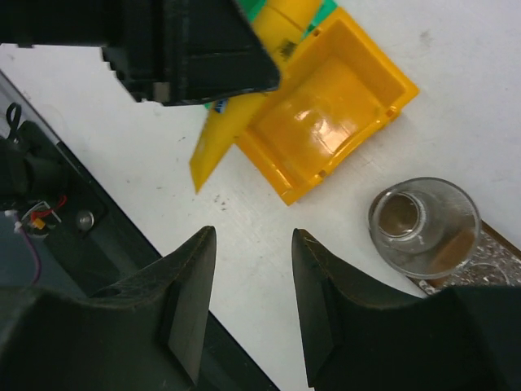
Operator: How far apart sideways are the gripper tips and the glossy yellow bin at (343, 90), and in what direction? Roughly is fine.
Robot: Roughly 107 millimetres to the right.
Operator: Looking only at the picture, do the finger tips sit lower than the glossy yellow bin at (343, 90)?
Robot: Yes.
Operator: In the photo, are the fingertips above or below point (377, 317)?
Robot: In the photo, the fingertips are above point (377, 317).
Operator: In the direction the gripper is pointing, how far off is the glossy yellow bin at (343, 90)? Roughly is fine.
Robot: About 270 millimetres.
